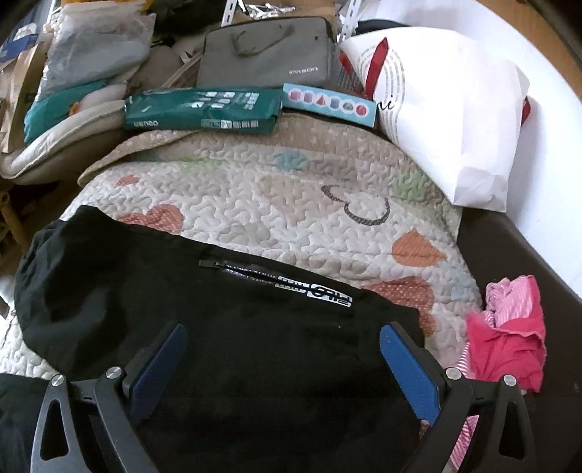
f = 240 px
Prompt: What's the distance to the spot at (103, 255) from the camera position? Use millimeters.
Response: 182 mm

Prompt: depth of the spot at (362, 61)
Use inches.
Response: 15 in

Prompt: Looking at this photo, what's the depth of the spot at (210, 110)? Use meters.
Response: 0.35 m

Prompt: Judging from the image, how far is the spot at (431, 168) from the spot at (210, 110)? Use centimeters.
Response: 41 cm

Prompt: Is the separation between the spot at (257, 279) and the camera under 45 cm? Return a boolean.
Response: True

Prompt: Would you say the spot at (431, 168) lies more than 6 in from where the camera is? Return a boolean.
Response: True

